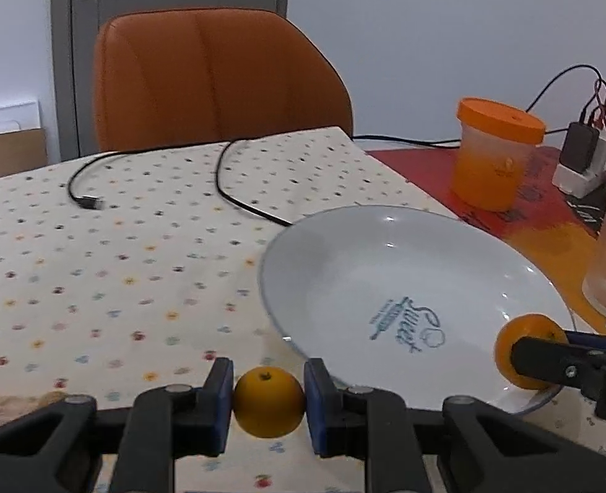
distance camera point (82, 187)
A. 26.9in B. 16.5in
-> B. 16.5in
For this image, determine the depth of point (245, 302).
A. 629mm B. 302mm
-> B. 302mm
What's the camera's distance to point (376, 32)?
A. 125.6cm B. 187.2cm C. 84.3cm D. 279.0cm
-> A. 125.6cm
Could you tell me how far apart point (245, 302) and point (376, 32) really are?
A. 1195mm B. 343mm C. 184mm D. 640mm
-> A. 1195mm
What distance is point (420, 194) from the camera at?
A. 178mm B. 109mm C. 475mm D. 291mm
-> C. 475mm
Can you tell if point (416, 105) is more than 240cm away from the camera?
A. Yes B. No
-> B. No
